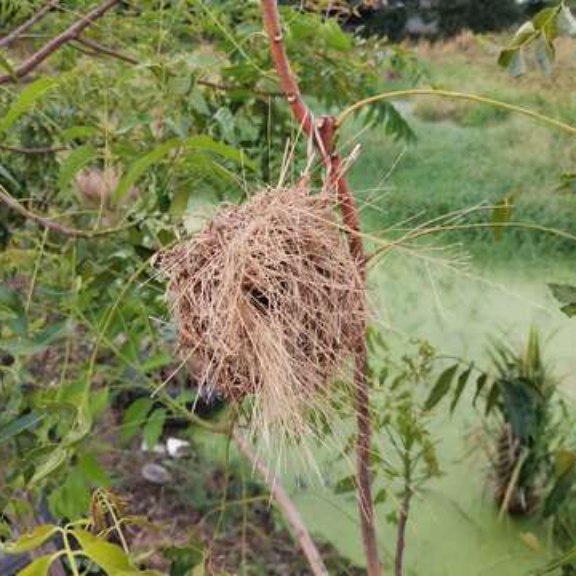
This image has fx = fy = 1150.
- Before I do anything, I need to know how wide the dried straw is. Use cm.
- 14.8 cm
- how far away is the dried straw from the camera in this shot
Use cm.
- 89.6 cm
